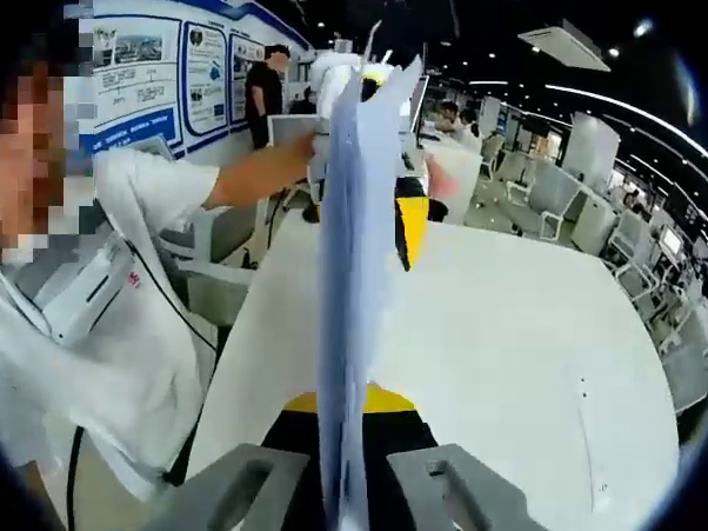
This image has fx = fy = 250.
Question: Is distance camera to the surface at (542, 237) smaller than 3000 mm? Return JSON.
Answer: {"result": true}

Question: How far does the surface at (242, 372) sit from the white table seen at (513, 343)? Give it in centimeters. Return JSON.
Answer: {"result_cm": 42.0}

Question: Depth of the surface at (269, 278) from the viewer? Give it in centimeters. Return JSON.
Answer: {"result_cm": 41.9}

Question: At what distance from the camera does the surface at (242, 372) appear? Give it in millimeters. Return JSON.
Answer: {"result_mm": 277}

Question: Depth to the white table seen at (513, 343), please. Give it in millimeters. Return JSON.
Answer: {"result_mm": 341}

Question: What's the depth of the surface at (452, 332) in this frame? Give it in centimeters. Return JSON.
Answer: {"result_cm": 35.5}

